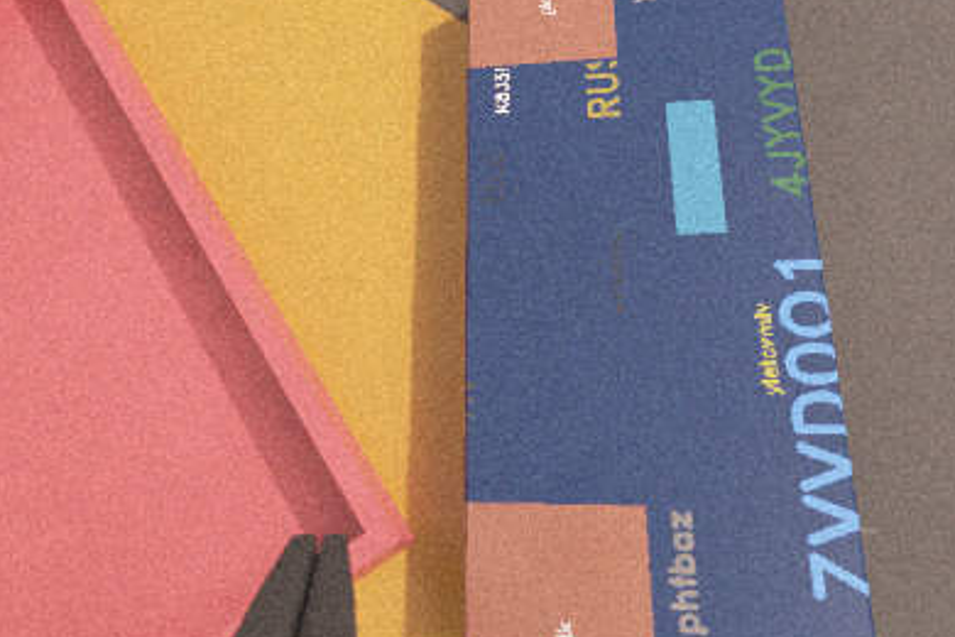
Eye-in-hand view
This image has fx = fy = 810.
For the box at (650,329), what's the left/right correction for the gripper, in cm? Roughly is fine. Right by 7 cm
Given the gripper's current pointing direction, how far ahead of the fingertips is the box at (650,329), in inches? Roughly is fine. 2 in
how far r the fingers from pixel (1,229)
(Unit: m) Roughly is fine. 0.17 m
